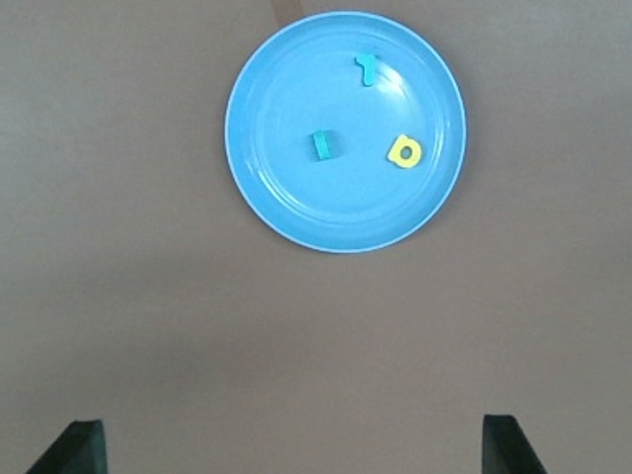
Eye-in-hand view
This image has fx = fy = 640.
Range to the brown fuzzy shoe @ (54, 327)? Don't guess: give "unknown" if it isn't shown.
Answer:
unknown
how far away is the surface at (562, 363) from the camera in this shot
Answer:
56.8cm.
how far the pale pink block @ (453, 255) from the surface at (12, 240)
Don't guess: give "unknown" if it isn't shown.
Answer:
unknown
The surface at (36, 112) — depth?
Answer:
55.1cm.
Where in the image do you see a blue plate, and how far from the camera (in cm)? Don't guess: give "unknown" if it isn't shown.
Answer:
(284, 177), 54.4cm
